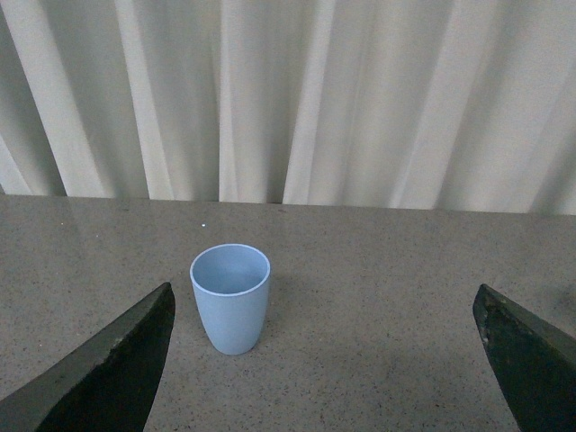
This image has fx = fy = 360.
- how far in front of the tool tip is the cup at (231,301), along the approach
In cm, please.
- 16.9 centimeters
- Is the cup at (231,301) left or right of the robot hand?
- left
